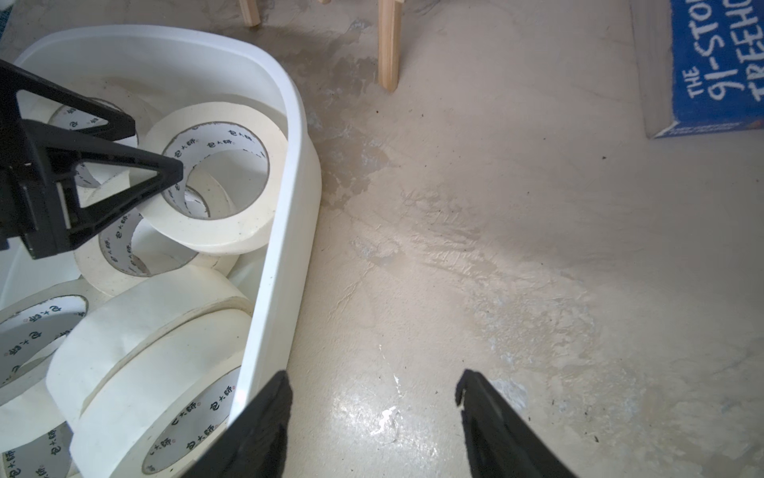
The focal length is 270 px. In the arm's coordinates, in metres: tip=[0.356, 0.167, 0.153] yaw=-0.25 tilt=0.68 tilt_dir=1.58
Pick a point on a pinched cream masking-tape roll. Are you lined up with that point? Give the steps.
Pinched cream masking-tape roll: at (181, 294)
Where the gripper would land if lowered straight down: (412, 332)
Gap right in the image: about -0.145 m
Gap up in the image: about 0.029 m
Image right, in the arm's axes = (cos(yaw), sin(yaw)) = (cos(-0.25), sin(-0.25)) = (0.969, -0.247)
Image up, in the arm's axes = (-sin(yaw), cos(yaw)) = (0.247, 0.969)
Move = gap right * image right + gap up * image up = -0.145 * (0.969, -0.247) + 0.029 * (0.247, 0.969) = (-0.133, 0.064) m
Target = tip + move = (0.356, 0.167) + (-0.133, 0.064) = (0.223, 0.231) m
Length of the move = sqrt((-0.133)^2 + 0.064^2) = 0.148 m
Lined up (within 0.02 m)? 0.148 >= 0.02, so no
